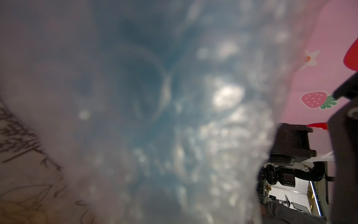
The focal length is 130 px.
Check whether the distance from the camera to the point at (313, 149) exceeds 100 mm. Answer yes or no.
Yes.
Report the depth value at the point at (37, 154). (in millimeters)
60 mm.
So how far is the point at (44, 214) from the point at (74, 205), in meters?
0.013 m.
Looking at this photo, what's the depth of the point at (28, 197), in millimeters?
56 mm.
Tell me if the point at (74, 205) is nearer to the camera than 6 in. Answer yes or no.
Yes.
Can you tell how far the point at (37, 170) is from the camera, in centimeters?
5.9 cm.
